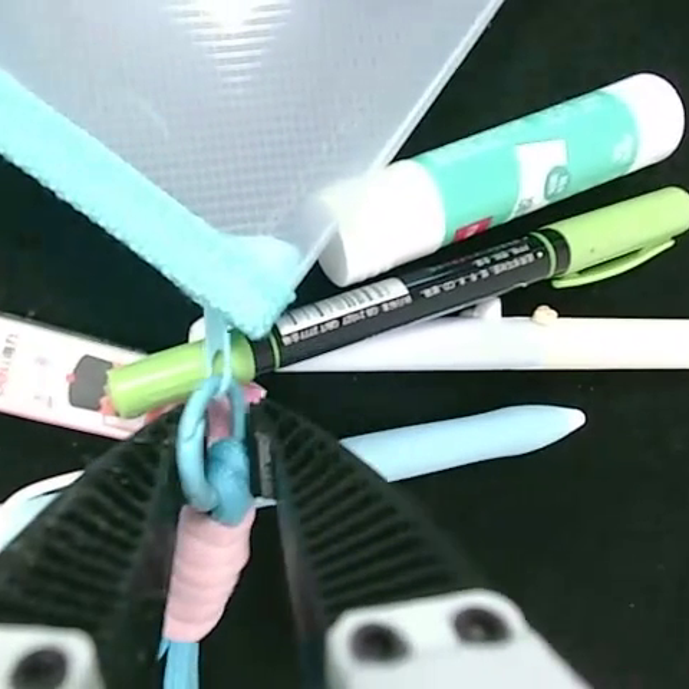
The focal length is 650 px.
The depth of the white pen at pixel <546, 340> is 5.9 inches.
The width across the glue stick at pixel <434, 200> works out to 0.8 inches.
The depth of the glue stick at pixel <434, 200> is 5.2 inches.
